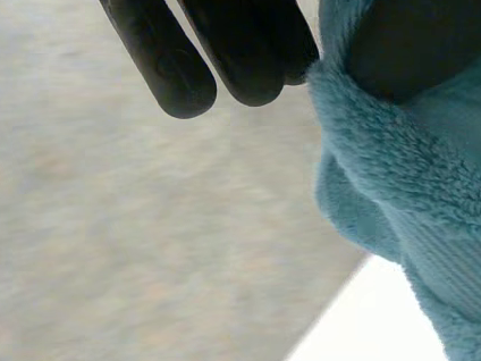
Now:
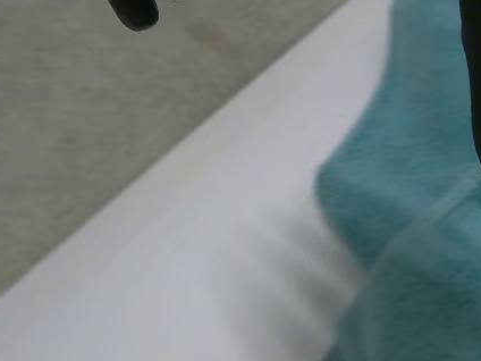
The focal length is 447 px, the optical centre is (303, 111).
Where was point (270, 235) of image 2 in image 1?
out of view
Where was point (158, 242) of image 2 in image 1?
out of view
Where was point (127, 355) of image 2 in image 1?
out of view
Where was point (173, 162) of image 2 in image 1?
[345, 310]
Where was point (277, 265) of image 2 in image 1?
out of view
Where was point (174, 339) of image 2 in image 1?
out of view
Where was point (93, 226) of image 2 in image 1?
out of view
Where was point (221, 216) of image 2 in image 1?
out of view
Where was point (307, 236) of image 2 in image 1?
out of view
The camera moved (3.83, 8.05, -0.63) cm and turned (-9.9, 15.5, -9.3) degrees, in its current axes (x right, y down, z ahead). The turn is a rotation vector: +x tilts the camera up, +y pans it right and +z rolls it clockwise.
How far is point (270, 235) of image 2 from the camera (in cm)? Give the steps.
In image 1: out of view, so can't triangulate
Depth by eye ≈ 44.6 cm
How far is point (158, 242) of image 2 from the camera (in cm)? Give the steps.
In image 1: out of view, so can't triangulate
Depth by eye ≈ 50.3 cm
